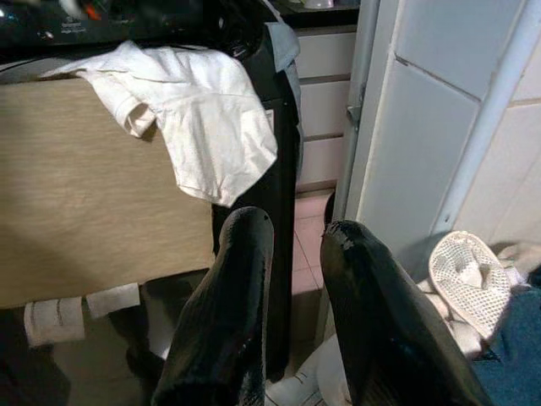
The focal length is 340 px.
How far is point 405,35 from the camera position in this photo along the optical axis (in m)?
0.289

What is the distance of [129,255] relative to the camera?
45.1 centimetres

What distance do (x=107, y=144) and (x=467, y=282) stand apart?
361 mm

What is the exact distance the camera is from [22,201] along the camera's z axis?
15.17 inches

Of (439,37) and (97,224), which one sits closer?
(439,37)

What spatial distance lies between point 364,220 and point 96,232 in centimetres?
32.8

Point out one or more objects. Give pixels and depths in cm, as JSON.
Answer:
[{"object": "white shirt", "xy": [204, 111], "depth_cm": 36.1}, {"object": "tan panel", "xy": [94, 187], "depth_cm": 39.4}]

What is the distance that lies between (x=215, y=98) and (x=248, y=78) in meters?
0.043

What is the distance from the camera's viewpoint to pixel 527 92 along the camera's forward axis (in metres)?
0.202

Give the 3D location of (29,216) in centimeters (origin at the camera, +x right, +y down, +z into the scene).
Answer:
(-28.0, 2.2, 39.7)

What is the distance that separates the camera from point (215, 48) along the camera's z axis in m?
0.418

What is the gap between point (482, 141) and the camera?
0.740 feet

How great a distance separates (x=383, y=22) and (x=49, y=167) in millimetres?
370

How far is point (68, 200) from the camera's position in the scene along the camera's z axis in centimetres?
39.6

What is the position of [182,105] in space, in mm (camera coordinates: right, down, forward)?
(-89, -94, 350)

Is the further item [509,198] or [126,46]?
[126,46]

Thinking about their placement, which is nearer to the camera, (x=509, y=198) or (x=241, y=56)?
(x=509, y=198)

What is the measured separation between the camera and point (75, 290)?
18.69 inches
